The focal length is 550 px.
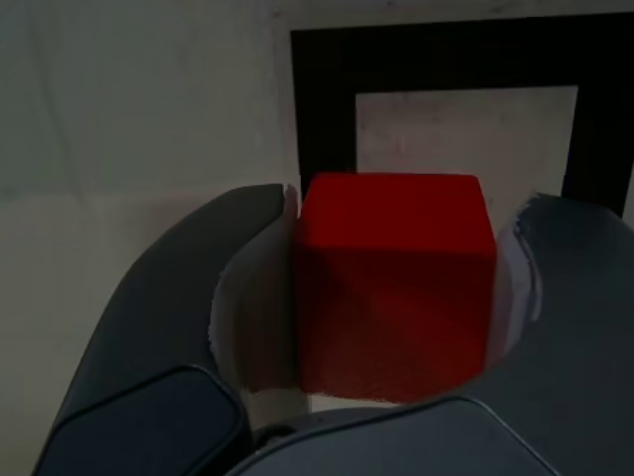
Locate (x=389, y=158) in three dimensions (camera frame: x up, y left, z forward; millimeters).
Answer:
(24, -22, 168)

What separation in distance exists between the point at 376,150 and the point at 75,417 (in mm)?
121

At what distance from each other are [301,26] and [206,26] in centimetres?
2.7

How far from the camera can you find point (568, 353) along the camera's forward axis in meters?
0.067

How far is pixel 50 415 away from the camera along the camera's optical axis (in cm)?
23.5

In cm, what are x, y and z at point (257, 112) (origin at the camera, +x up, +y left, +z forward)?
(3.8, 1.8, 16.6)

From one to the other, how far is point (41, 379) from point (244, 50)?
0.532 feet

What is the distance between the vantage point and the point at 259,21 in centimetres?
15.5

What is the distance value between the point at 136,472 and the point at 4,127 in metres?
0.156

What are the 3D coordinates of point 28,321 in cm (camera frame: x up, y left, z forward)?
(-3.3, 11.4, 21.3)

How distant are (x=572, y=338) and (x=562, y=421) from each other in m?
0.013

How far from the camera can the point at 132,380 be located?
0.236ft

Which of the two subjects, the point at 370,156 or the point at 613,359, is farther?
the point at 370,156

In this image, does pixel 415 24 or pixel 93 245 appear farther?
pixel 93 245

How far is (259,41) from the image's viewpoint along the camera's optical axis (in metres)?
0.157

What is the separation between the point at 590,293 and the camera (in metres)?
0.077

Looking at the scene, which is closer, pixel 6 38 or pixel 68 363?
pixel 6 38

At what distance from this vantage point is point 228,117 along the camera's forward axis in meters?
0.168

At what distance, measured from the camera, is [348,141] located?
167mm

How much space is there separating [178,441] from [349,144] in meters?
0.119

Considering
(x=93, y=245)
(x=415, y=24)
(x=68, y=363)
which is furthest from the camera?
(x=68, y=363)

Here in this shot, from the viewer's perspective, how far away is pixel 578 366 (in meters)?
0.066

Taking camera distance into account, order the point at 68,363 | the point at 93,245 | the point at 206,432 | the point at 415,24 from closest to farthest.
the point at 206,432 < the point at 415,24 < the point at 93,245 < the point at 68,363
